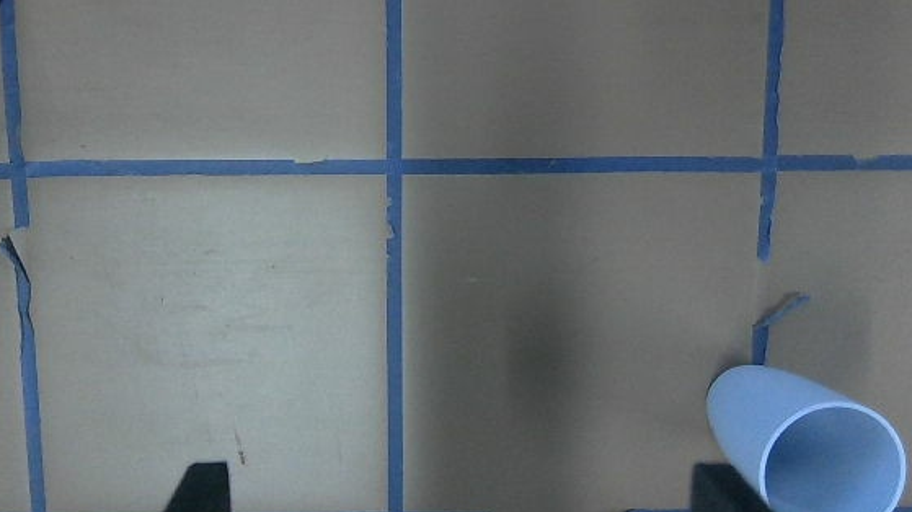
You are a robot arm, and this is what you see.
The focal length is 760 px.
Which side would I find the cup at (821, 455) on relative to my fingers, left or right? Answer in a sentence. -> From the hand's current position, the cup at (821, 455) is to the right.
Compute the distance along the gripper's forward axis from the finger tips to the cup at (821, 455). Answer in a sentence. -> In the pointing direction, the distance still to close between the jaws and the cup at (821, 455) is 11.2 inches.
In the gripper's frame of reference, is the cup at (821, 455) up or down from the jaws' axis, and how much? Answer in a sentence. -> The TCP, moving up or down in the end effector's frame to center on the cup at (821, 455), needs to go 4.8 inches down.
